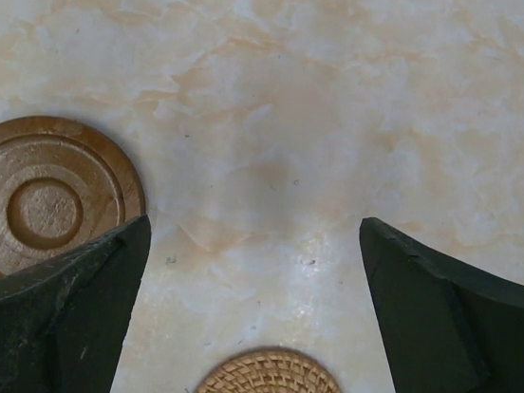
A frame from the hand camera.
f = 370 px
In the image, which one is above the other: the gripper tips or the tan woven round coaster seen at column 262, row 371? In the image, the gripper tips are above the tan woven round coaster seen at column 262, row 371.
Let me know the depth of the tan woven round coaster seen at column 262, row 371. Roughly 226 millimeters from the viewpoint.
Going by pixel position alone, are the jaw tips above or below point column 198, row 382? The jaw tips appear above point column 198, row 382 in the photo.
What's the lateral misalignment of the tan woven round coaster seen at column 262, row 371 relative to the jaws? Best guess: 3 millimeters right.
